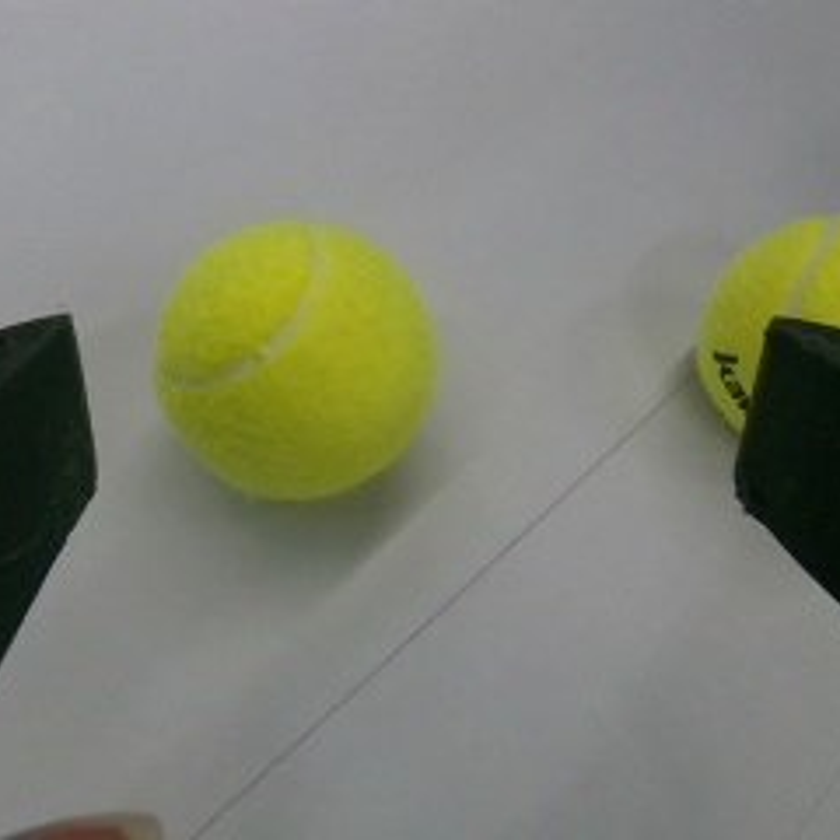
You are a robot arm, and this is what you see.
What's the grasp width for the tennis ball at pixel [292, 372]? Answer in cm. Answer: Something like 6.1 centimetres.
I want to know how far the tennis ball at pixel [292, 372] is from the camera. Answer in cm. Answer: It's 15.4 centimetres away.
